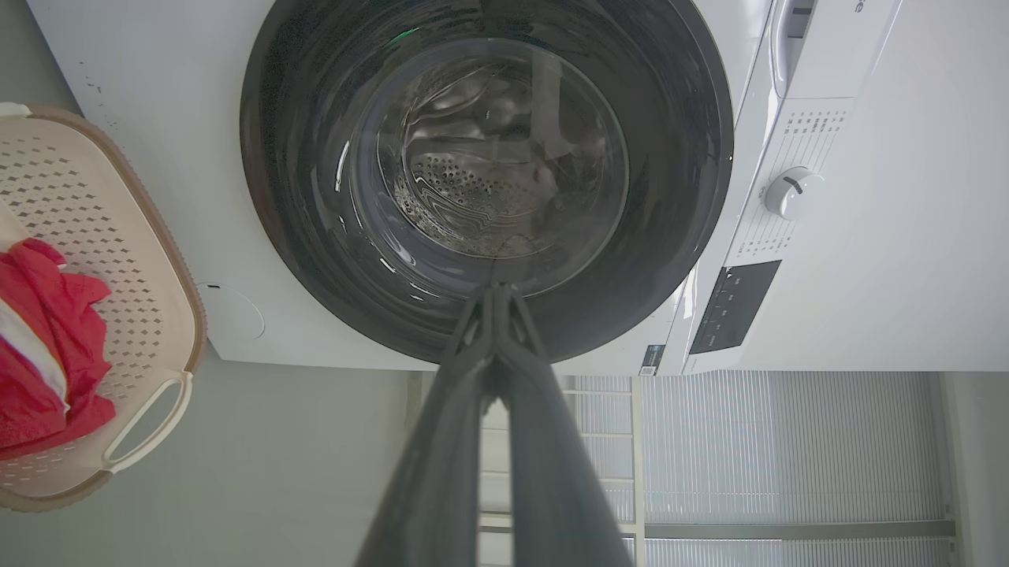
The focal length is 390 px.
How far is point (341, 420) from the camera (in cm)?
109.7
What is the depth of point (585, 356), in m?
0.568
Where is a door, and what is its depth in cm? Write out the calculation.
Pixel: (300, 196)
Endpoints: (247, 181), (727, 181)
Apparent size = 727 − 247 = 480 px
True size ≈ 49.3 cm
Distance = focal length × true size / apparent size = 390 × 49.3 / 480 = 40.1 cm
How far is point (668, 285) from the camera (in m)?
0.445
